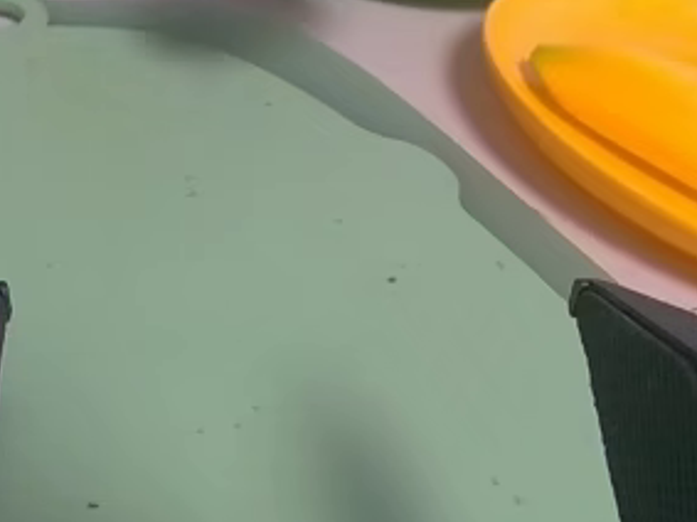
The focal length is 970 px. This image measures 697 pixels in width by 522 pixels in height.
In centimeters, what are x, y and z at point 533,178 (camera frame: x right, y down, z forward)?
(5.5, -2.5, 30.6)

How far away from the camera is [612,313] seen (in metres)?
0.120

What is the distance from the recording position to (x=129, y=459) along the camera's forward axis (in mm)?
184

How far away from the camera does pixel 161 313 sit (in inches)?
8.53

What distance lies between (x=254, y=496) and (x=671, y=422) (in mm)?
100

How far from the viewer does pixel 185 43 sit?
315mm

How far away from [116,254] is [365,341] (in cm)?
6.2

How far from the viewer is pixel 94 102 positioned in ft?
0.897

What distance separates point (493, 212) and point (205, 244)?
89 millimetres

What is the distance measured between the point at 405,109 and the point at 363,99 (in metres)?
0.014

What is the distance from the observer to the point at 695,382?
0.101m

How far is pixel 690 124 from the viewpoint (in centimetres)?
30.4

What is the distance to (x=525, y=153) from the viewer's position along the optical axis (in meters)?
0.315

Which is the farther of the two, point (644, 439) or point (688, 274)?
point (688, 274)

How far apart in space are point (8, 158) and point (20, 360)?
7.1 cm

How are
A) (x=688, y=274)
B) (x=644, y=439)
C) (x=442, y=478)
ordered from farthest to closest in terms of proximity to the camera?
1. (x=688, y=274)
2. (x=442, y=478)
3. (x=644, y=439)

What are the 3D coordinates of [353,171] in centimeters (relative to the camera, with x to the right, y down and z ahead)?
(0.1, -2.6, 28.1)

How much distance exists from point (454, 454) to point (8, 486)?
0.301ft

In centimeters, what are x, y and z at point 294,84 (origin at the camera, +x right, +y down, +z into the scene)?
(-1.8, -5.6, 31.1)

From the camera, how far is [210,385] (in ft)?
0.671

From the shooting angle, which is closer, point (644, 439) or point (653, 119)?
point (644, 439)

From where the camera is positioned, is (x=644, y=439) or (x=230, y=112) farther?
(x=230, y=112)

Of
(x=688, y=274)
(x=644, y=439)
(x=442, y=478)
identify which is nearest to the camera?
(x=644, y=439)
